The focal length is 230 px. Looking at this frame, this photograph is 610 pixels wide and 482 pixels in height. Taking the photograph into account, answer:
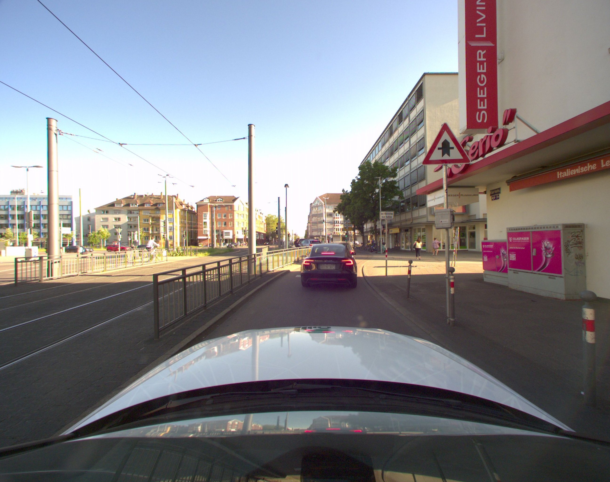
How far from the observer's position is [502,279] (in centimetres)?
700

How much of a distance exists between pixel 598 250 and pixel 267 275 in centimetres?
915

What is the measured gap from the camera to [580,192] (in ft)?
17.2

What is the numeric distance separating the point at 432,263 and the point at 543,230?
8951 millimetres

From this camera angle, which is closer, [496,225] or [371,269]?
[496,225]

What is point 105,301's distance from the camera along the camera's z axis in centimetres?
566

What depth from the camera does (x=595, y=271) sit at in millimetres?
5017

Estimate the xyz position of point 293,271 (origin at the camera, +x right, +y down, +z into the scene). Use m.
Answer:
(-0.75, 1.56, 11.16)

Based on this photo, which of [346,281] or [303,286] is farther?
[303,286]

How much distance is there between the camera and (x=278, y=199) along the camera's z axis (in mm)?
26205

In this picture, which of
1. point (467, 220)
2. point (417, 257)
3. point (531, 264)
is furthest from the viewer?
point (467, 220)

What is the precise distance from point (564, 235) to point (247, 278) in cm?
829

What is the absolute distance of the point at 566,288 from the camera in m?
5.21

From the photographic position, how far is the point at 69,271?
9.47 metres

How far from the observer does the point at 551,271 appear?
544 cm

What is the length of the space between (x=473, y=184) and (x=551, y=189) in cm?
230

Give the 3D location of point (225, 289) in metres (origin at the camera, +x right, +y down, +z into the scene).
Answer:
(-2.25, 1.31, 6.13)

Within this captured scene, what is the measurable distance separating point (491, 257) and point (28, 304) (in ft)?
41.9

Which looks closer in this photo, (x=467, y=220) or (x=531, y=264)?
(x=531, y=264)

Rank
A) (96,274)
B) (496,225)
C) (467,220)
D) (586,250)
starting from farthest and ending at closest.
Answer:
(467,220), (96,274), (496,225), (586,250)

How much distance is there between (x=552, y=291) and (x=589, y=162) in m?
2.88

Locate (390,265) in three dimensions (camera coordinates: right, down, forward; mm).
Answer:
(4776, 1510, 13463)

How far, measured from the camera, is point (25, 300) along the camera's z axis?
19.3 ft
